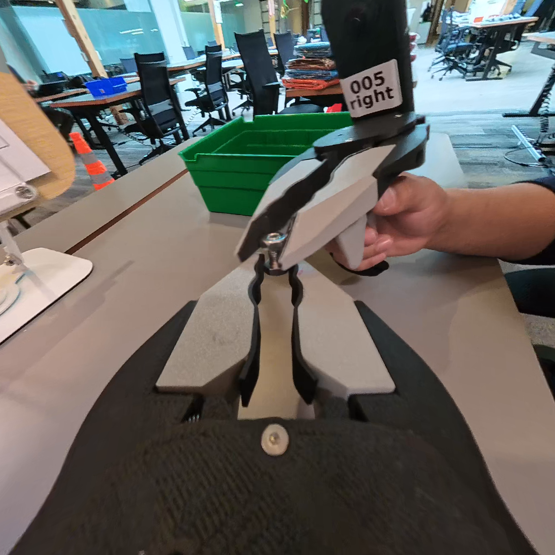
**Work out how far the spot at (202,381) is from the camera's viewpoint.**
2.6 inches

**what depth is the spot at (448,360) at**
7.8 inches

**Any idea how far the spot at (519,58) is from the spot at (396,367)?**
313.6 inches

